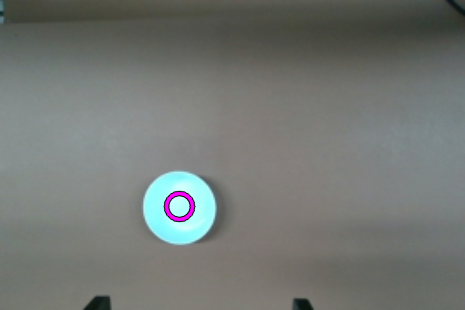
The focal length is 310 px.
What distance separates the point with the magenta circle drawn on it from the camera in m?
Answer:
Approximately 0.543 m
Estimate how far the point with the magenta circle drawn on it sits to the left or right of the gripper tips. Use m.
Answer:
0.065 m left
